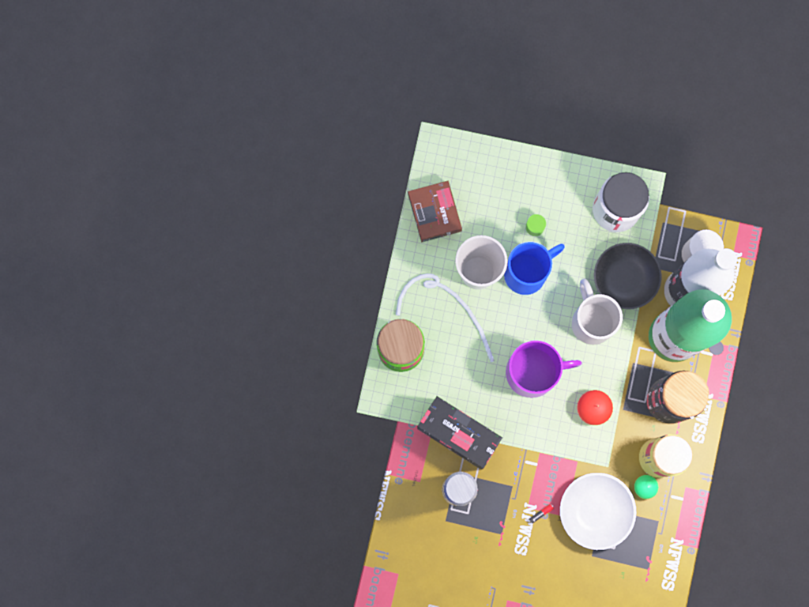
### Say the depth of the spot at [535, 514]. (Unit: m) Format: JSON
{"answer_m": 2.26}

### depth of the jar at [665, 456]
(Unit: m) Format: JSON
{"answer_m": 2.15}

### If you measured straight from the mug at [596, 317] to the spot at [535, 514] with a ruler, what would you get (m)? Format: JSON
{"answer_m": 0.35}

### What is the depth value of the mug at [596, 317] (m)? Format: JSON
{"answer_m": 2.31}

